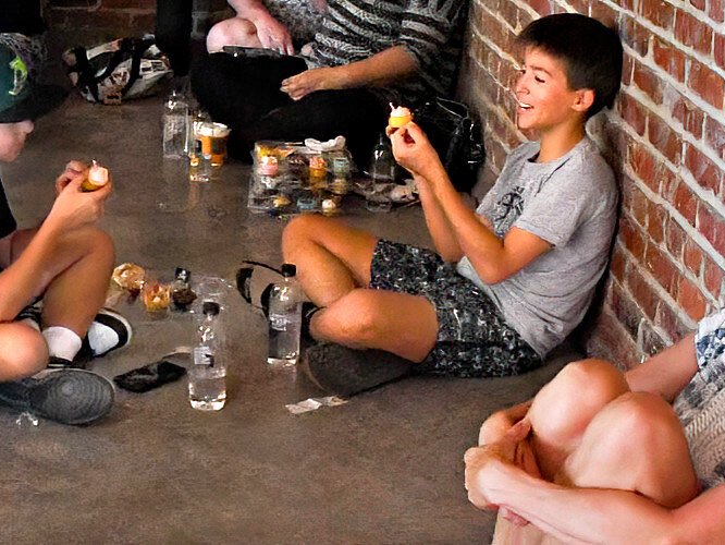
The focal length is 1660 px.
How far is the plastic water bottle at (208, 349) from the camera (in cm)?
341.4
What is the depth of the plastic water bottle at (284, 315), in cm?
362.3
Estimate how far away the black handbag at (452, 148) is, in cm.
480.9
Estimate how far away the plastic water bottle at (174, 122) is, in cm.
532.4
